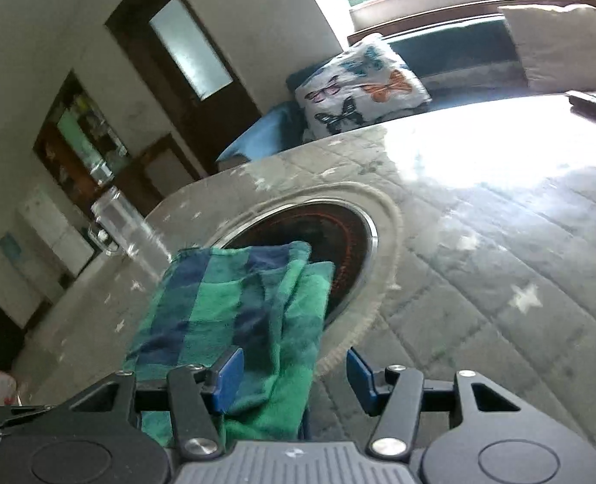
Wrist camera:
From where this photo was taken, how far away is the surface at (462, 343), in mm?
About 176 mm.
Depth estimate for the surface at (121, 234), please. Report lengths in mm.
619 mm or so.
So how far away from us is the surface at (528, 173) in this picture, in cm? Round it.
Depth: 26 cm.
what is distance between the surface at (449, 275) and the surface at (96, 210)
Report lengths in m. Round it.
That's roughly 0.66 m.
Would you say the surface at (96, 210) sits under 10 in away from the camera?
No
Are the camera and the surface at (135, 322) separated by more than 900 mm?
No
